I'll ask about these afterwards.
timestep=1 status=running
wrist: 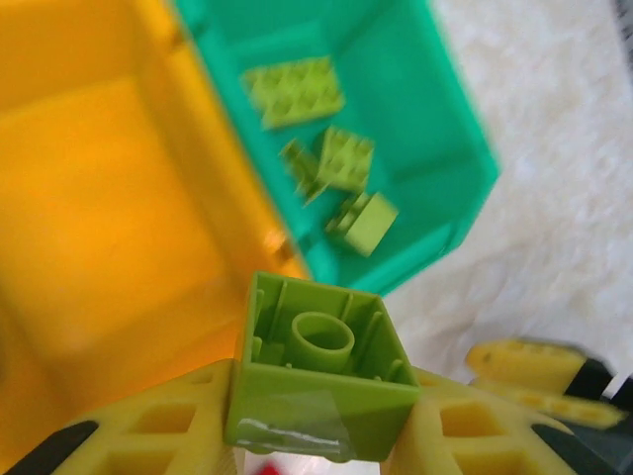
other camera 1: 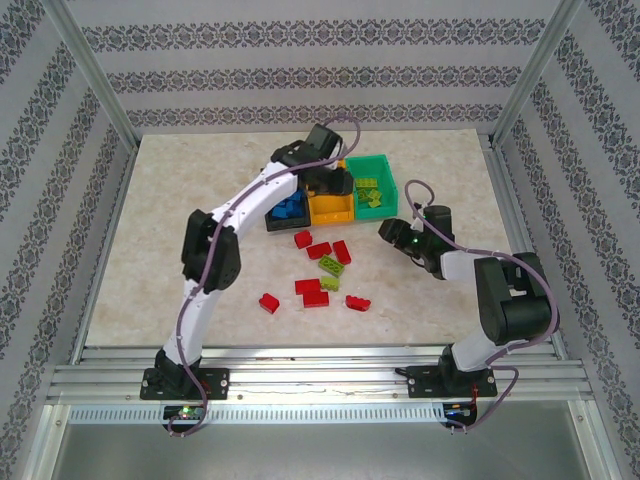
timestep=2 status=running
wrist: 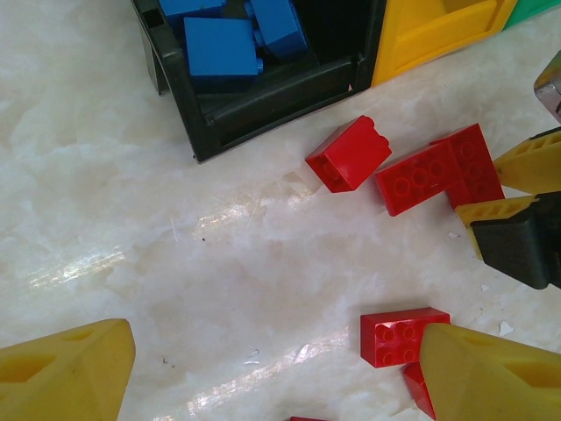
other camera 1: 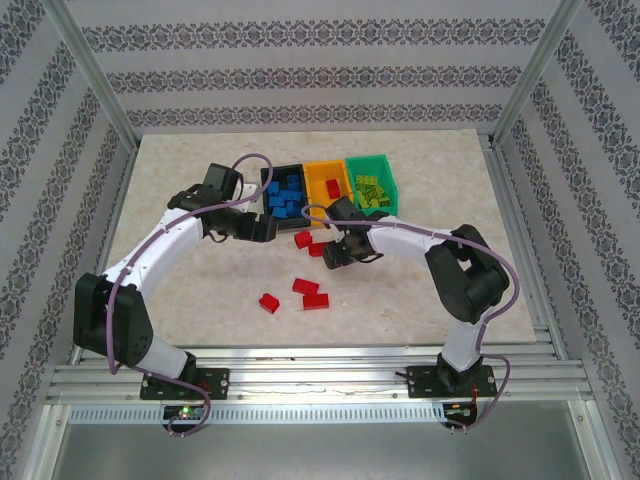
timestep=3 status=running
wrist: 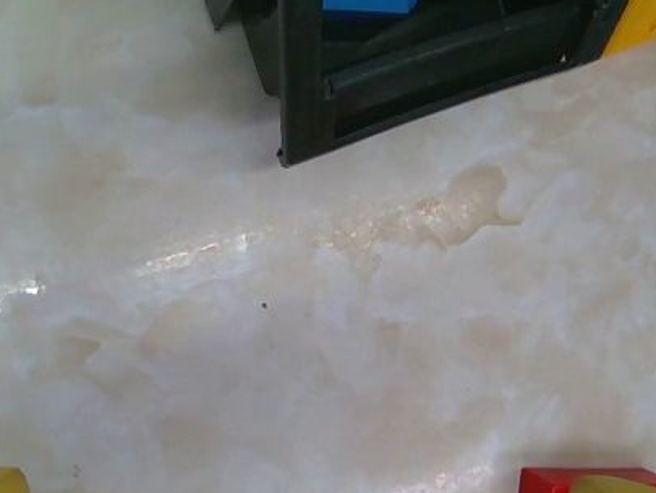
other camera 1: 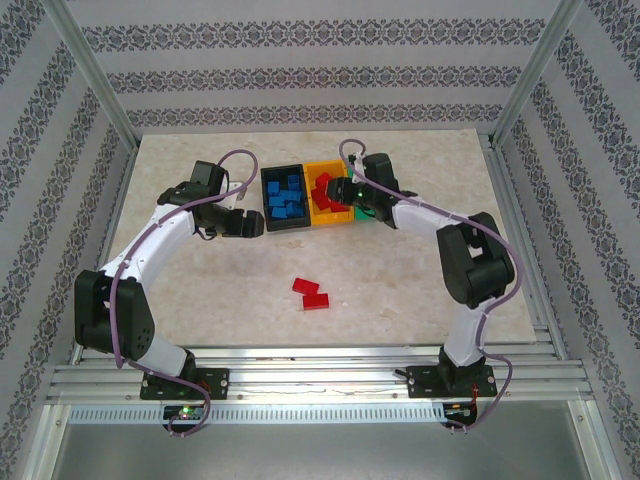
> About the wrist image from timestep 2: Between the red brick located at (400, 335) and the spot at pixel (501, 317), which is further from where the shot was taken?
spot at pixel (501, 317)
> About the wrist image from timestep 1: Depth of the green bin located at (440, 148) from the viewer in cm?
21.5
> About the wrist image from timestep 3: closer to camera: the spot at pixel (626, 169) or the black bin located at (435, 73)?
black bin located at (435, 73)
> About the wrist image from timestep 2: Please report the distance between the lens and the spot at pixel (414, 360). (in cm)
24.3
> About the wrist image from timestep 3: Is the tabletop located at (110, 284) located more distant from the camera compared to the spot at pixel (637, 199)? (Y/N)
N
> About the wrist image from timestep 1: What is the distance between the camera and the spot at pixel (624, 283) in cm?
36.3
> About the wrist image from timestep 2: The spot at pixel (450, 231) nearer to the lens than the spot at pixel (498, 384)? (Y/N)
N
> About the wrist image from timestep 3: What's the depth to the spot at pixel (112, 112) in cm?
20.3
